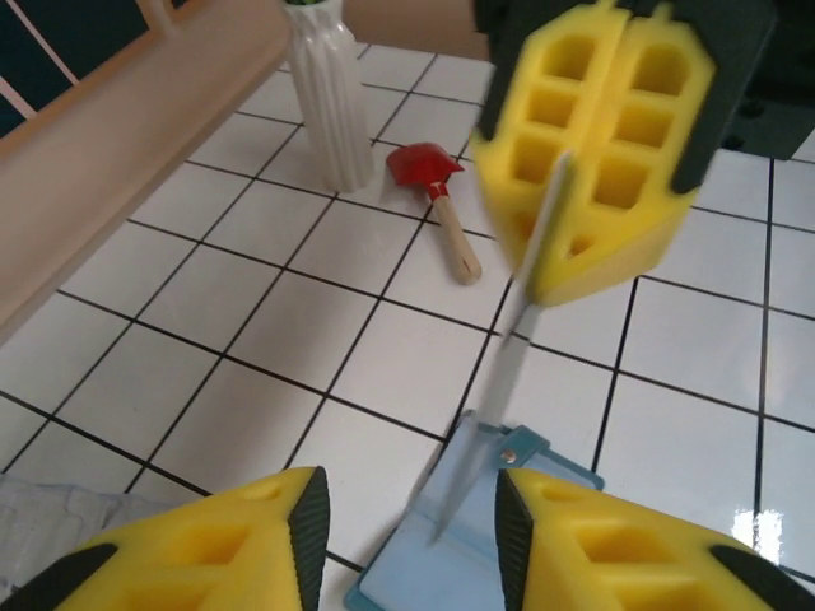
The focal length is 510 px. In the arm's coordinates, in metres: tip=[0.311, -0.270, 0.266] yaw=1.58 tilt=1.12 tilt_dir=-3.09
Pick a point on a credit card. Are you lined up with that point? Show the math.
Credit card: at (529, 293)
Going straight down, the gripper lands: below the picture
Offset right in the picture ≈ 0.027 m
Offset up in the picture ≈ 0.045 m
Picture right, in the arm's axes = (cos(yaw), sin(yaw)) = (cos(1.58), sin(1.58)) = (-0.009, 1.000)
Picture up, in the arm's axes = (-sin(yaw), cos(yaw)) = (-1.000, -0.009)
Move = offset right · picture right + offset up · picture up = 0.027 · (-0.009, 1.000) + 0.045 · (-1.000, -0.009) = (-0.045, 0.027) m
New position = tip + move = (0.311, -0.270) + (-0.045, 0.027) = (0.266, -0.243) m
Distance to move = √((-0.045)² + 0.027²) = 0.052 m
Lined up (within 0.02 m)? 0.052 ≥ 0.02, so no
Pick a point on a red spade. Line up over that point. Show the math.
Red spade: at (433, 172)
Going straight down, the gripper lands: below the picture
Offset right in the picture ≈ 0.007 m
Offset up in the picture ≈ 0.377 m
Picture right, in the arm's axes = (cos(yaw), sin(yaw)) = (cos(1.58), sin(1.58)) = (-0.009, 1.000)
Picture up, in the arm's axes = (-sin(yaw), cos(yaw)) = (-1.000, -0.009)
Move = offset right · picture right + offset up · picture up = 0.007 · (-0.009, 1.000) + 0.377 · (-1.000, -0.009) = (-0.377, 0.004) m
New position = tip + move = (0.311, -0.270) + (-0.377, 0.004) = (-0.066, -0.266) m
Distance to move = √((-0.377)² + 0.004²) = 0.377 m
Already lined up (within 0.02 m)? 0.377 ≥ 0.02, so no
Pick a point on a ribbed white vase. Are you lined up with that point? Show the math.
Ribbed white vase: at (325, 96)
Going straight down, the gripper lands: below the picture
Offset right in the picture ≈ -0.083 m
Offset up in the picture ≈ 0.377 m
Picture right, in the arm's axes = (cos(yaw), sin(yaw)) = (cos(1.58), sin(1.58)) = (-0.009, 1.000)
Picture up, in the arm's axes = (-sin(yaw), cos(yaw)) = (-1.000, -0.009)
Move = offset right · picture right + offset up · picture up = -0.083 · (-0.009, 1.000) + 0.377 · (-1.000, -0.009) = (-0.376, -0.086) m
New position = tip + move = (0.311, -0.270) + (-0.376, -0.086) = (-0.065, -0.356) m
Distance to move = √((-0.376)² + (-0.086)²) = 0.386 m
Lined up (within 0.02 m)? 0.386 ≥ 0.02, so no
